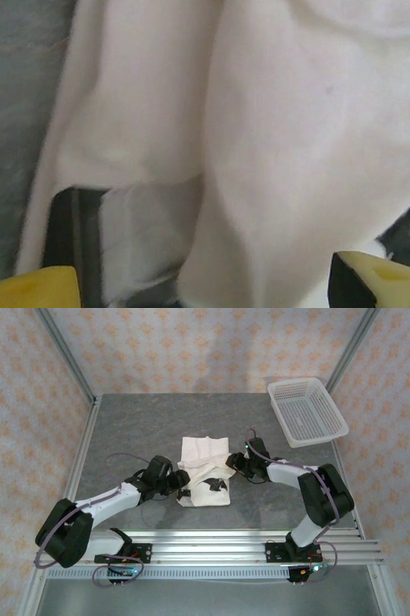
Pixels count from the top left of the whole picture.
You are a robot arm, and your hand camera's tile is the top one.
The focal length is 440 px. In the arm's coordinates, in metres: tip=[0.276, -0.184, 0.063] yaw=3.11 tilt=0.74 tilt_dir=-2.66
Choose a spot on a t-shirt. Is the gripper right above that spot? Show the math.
T-shirt: at (292, 134)
Spot straight below the gripper: (123, 227)
Offset right in the image ≈ 0.035 m
Offset up in the image ≈ 0.026 m
Image right, in the arm's axes = (cos(yaw), sin(yaw)) = (cos(3.11), sin(3.11)) = (-1.000, 0.032)
Image up, in the arm's axes = (-sin(yaw), cos(yaw)) = (-0.032, -1.000)
Move = offset right · image right + offset up · image up = 0.035 · (-1.000, 0.032) + 0.026 · (-0.032, -1.000) = (-0.036, -0.025) m
Goal = tip + move = (0.276, -0.184) + (-0.036, -0.025) = (0.240, -0.209) m
Distance to move = √((-0.036)² + (-0.025)²) = 0.044 m
Lined up (within 0.02 m)? 0.044 ≥ 0.02, so no
